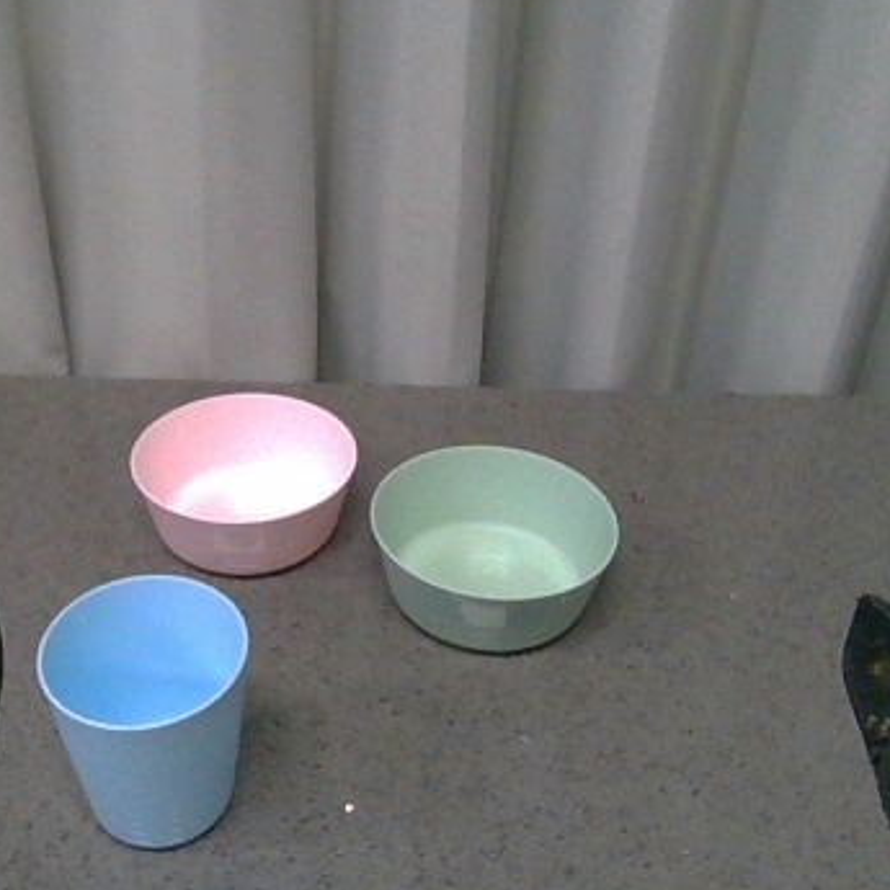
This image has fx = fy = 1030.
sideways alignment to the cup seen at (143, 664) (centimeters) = left: 8.0
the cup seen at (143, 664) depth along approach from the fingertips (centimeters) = 22.8
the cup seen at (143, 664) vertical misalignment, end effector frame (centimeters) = down: 23.4
